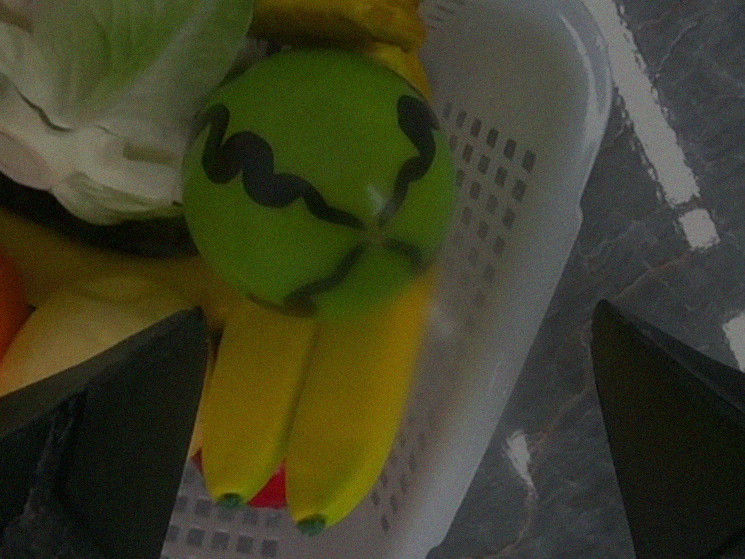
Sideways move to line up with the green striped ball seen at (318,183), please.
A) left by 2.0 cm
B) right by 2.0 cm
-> A
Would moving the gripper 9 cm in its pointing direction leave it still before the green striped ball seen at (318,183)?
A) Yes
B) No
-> B
